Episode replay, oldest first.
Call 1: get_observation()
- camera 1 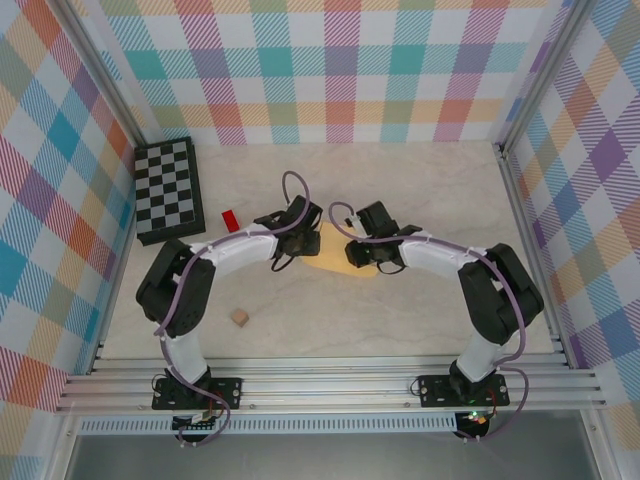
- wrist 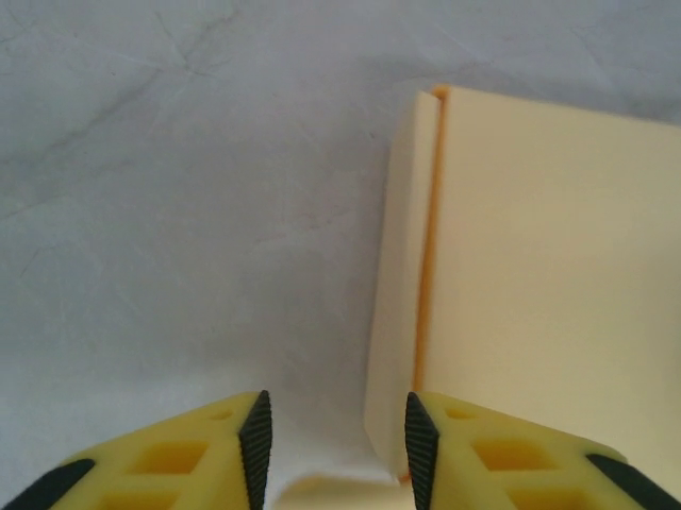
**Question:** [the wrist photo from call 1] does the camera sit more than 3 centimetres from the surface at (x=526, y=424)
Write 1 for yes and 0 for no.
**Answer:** 1

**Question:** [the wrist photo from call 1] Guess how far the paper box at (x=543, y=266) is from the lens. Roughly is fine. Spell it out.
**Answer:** twelve centimetres

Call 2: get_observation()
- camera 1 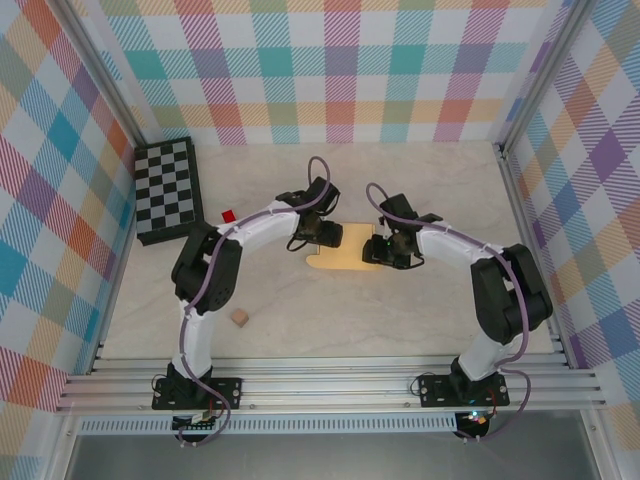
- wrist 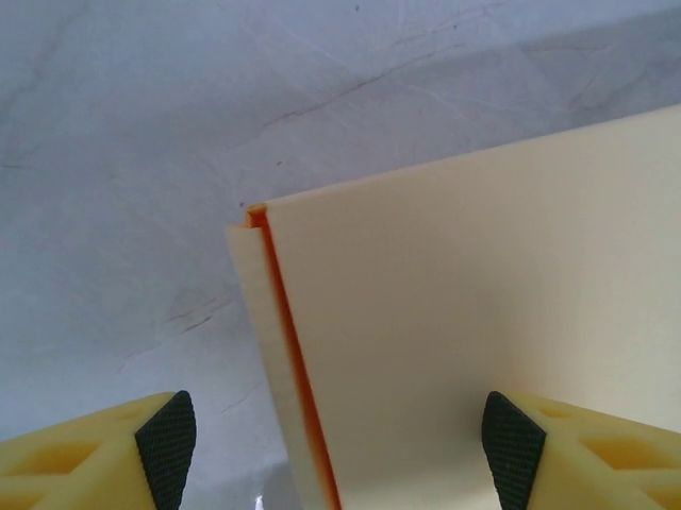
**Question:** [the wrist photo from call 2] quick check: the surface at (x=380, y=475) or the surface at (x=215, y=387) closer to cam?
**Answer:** the surface at (x=380, y=475)

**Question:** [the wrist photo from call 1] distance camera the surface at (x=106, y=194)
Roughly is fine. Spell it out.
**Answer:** fourteen centimetres

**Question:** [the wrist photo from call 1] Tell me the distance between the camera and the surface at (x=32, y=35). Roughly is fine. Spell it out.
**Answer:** fourteen centimetres

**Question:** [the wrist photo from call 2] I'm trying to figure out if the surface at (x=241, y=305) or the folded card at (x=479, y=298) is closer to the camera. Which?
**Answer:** the folded card at (x=479, y=298)

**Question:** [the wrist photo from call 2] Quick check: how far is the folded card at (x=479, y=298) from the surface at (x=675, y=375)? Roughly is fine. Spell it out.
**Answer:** five centimetres

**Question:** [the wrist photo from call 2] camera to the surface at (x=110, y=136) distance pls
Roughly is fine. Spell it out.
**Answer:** twelve centimetres

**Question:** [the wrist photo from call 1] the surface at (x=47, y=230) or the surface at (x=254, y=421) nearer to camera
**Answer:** the surface at (x=254, y=421)

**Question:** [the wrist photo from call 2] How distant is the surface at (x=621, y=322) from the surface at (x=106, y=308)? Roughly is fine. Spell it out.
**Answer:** fourteen centimetres

